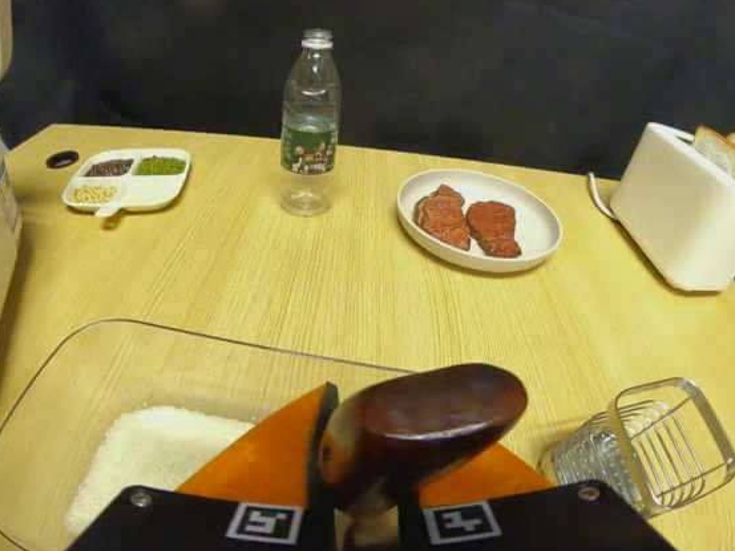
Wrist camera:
The range from the camera to the spot at (713,234) is 37.2 centimetres.
The range from the camera to the wooden table at (328,290) is 41.7 centimetres.
The range from the camera to the dark wooden spoon at (421,422) is 7.3 centimetres.
The range from the camera to the spot at (370,154) is 67.0 centimetres.
The range from the camera to the white toaster at (686,211) is 40.6 centimetres.
The range from the camera to the spot at (542,32) is 57.7 centimetres.
Out of the spot at (691,150) and the spot at (149,122), the one further from the camera is the spot at (149,122).
The estimated depth of the spot at (687,13) from the camera is 49.7 centimetres.
